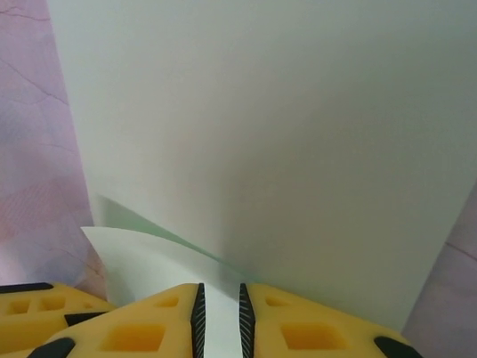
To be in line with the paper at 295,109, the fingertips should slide 1.5 centimetres right.
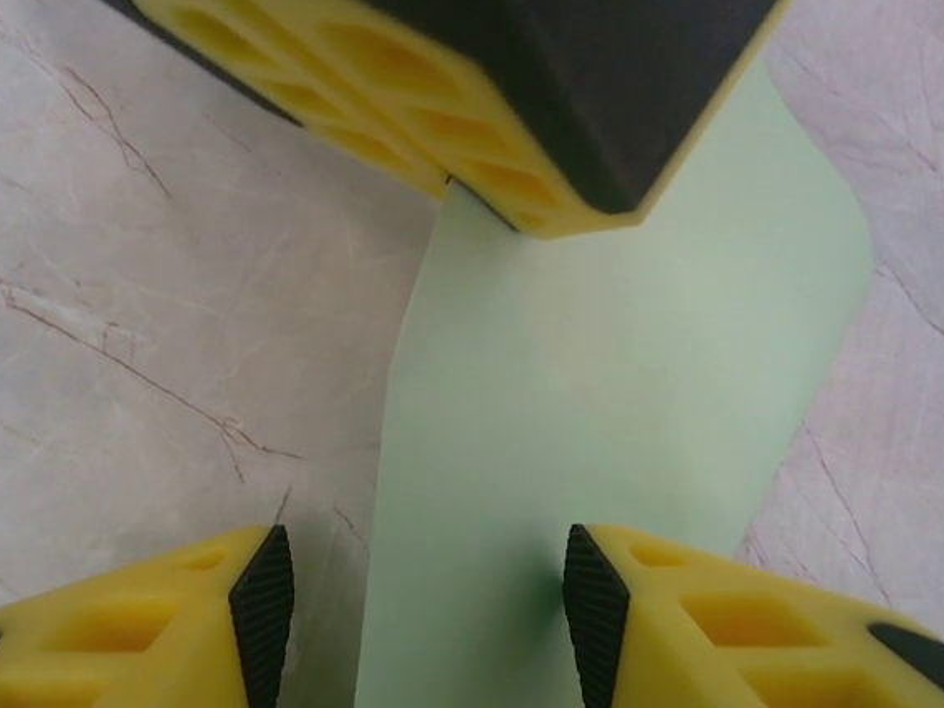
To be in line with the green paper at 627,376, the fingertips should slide 4.0 centimetres right.
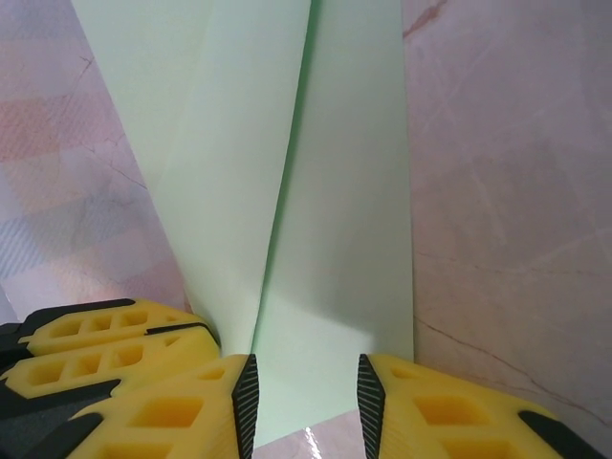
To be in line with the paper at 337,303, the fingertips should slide 0.8 centimetres right.
